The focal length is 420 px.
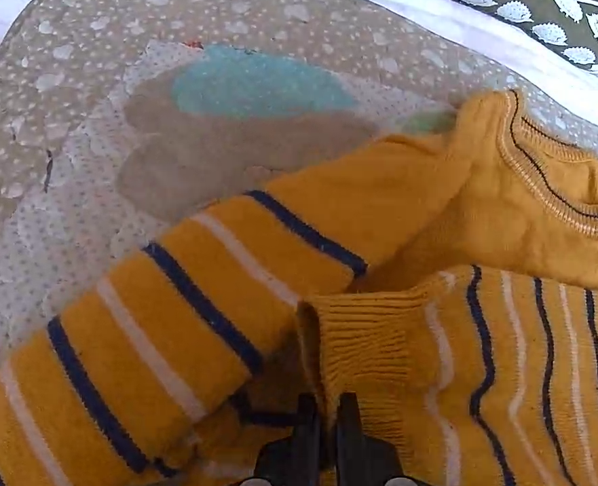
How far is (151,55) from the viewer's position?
211 mm

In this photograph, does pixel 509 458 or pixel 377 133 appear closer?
pixel 509 458

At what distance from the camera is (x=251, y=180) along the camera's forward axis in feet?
0.595

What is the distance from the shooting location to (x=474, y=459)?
0.123m

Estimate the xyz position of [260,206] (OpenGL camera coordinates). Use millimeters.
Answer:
(-13, 13, -145)

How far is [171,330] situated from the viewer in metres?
0.114

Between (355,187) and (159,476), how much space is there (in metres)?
0.122

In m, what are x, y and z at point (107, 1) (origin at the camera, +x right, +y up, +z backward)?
(-0.130, 0.166, -0.226)

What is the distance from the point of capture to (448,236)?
0.577 feet

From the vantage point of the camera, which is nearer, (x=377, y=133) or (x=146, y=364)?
(x=146, y=364)

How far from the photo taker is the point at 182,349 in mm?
112

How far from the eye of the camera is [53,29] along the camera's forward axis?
0.207m

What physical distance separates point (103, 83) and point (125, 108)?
0.027 meters

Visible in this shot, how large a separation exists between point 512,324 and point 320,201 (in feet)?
0.312

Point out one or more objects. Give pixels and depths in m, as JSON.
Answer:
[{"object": "small mustard sweater", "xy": [526, 239], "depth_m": 0.185}]

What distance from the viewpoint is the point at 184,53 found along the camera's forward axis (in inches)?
8.47

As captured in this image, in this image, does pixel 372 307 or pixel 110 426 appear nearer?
pixel 110 426

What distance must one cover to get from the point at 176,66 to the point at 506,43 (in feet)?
0.991
